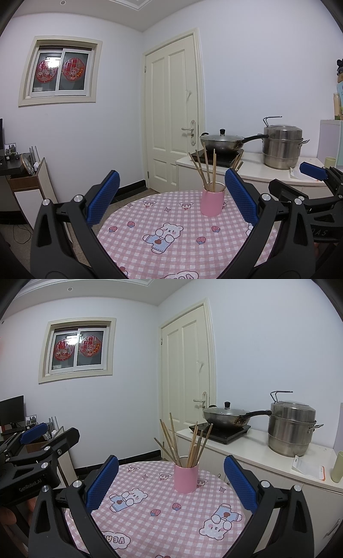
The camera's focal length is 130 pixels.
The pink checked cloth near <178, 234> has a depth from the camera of 31 cm.
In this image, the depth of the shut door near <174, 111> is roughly 147 cm.
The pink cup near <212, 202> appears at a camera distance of 38 cm.
